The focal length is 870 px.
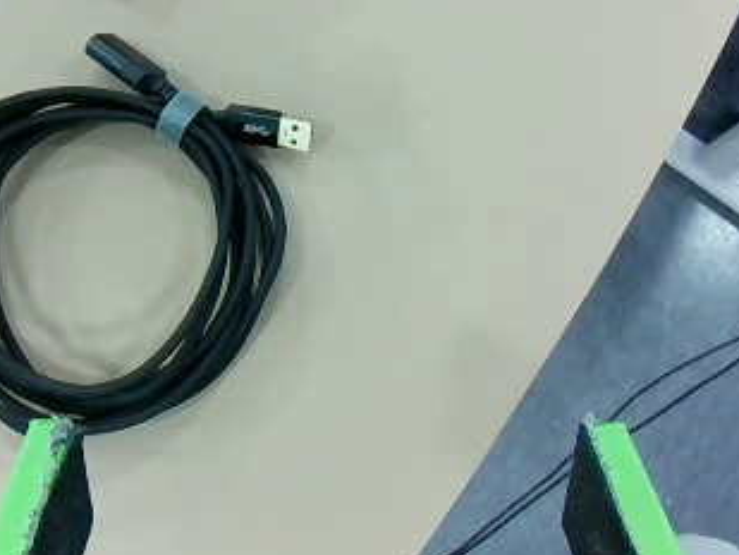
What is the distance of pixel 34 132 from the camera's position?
30.9cm

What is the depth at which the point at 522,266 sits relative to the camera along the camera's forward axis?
0.327m

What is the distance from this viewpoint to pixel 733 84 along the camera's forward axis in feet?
3.781

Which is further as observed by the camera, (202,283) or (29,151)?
(29,151)

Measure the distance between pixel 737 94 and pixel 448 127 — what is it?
0.993m

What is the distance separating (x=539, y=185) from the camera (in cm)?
33.1

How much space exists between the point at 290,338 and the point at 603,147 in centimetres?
14.5

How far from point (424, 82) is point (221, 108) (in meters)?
0.081

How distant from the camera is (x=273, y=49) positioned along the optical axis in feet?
1.089

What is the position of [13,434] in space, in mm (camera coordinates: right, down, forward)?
(-135, 62, 307)

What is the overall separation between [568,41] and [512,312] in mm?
114

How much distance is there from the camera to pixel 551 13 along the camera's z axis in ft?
1.117

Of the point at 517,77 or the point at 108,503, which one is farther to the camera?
the point at 517,77

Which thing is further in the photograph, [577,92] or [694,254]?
[694,254]

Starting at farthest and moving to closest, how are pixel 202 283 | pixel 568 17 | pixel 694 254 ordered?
pixel 694 254 → pixel 568 17 → pixel 202 283

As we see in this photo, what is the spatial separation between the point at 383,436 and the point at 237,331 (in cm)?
6.6

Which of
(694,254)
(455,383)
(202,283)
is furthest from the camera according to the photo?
(694,254)

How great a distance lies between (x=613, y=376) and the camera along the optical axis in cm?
122.8

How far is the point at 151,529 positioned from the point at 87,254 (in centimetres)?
10.8

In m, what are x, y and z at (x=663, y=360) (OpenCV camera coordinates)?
(0.438, 0.125, 1.232)

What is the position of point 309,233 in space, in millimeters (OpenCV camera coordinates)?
(-22, -17, 324)

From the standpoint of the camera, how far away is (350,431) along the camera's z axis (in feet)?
1.035

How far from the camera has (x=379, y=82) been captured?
1.092 feet
